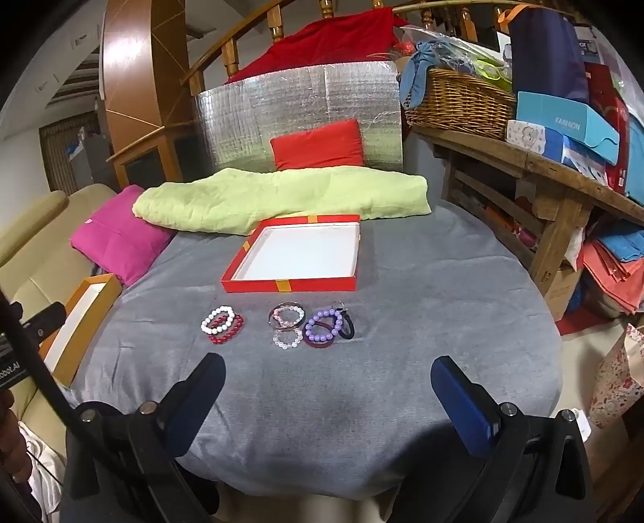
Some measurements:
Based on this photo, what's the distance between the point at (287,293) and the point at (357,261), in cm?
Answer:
15.5 cm
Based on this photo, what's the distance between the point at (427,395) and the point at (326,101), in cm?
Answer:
115.8 cm
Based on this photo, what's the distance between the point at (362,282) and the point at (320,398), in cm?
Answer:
22.9 cm
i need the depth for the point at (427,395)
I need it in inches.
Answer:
10.6 in
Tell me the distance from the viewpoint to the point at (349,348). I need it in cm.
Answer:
33.6 cm
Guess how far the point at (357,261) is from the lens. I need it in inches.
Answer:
19.4 in
